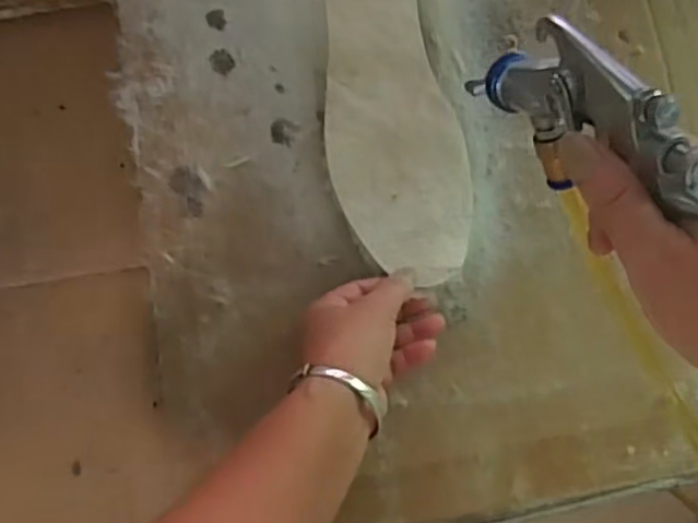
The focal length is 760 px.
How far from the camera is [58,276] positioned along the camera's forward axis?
0.541 m

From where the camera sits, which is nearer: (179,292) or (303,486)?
(303,486)

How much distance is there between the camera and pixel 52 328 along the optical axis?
540 mm

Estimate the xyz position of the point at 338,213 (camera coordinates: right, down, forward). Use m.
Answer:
(-0.005, -0.035, 0.547)

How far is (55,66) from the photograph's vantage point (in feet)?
1.824

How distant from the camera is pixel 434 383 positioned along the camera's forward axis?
21.30 inches

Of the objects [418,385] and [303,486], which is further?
[418,385]

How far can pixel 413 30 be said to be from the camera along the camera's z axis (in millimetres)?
543

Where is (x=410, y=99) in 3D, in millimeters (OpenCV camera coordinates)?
(46, -116, 533)

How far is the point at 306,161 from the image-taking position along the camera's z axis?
0.547 m

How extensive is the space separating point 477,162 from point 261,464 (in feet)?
0.895

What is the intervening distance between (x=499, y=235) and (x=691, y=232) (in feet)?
0.920

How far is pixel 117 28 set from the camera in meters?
0.556

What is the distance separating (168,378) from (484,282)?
0.231 metres

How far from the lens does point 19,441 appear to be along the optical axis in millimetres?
536

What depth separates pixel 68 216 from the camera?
0.548 meters

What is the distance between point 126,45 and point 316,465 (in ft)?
1.088

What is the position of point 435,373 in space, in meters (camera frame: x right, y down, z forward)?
(0.064, 0.079, 0.541)

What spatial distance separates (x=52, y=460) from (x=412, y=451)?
243 mm

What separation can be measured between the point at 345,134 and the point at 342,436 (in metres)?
0.217
